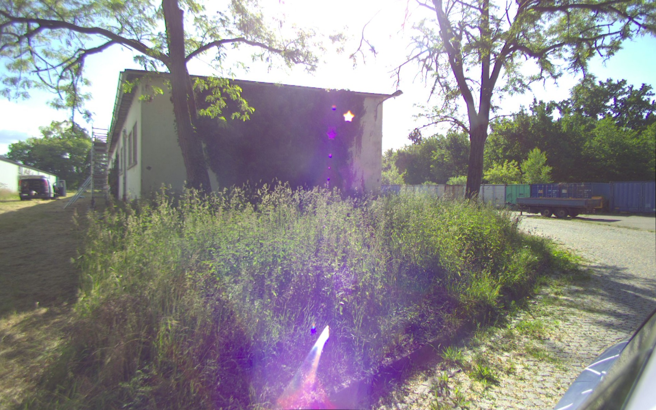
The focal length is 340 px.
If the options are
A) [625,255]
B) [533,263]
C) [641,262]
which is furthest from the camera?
[625,255]

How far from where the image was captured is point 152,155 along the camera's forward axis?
10350 mm

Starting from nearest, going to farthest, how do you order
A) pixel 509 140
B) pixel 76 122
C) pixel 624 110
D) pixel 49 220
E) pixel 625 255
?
1. pixel 625 255
2. pixel 76 122
3. pixel 49 220
4. pixel 509 140
5. pixel 624 110

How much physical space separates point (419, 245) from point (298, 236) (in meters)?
1.74

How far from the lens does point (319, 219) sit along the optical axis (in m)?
5.56

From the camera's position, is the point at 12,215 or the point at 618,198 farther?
the point at 618,198

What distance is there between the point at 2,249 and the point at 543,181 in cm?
4575

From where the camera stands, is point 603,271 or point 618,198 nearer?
point 603,271

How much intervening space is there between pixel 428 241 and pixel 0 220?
590 inches

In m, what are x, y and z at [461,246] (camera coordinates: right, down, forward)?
(2.21, 0.70, 5.43)

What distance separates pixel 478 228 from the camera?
21.4ft

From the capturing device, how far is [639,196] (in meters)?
26.9

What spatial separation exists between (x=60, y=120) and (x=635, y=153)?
59800 mm

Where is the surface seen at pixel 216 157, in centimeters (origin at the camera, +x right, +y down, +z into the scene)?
(-357, -140, 1133)

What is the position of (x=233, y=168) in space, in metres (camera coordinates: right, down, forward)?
(-3.08, -1.08, 11.67)

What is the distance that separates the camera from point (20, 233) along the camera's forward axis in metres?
9.42

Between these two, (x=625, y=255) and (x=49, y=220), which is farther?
(x=49, y=220)

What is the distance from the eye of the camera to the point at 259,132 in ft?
39.7

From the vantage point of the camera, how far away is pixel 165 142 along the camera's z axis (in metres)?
10.5

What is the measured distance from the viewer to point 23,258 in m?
6.38

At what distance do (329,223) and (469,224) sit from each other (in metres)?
2.71

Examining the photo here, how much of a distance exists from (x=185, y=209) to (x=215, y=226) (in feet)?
5.07

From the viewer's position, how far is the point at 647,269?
277 inches
